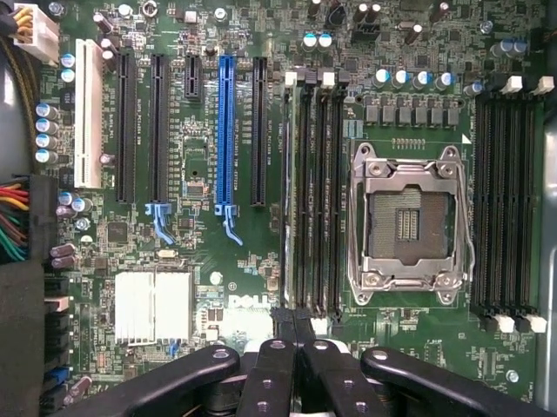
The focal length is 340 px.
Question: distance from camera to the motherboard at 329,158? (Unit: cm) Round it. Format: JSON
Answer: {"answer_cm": 22}

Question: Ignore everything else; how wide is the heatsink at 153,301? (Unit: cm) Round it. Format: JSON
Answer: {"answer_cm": 4}

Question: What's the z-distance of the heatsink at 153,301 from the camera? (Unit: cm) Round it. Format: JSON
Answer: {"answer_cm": 20}

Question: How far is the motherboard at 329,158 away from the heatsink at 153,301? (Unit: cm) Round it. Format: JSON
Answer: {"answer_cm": 14}

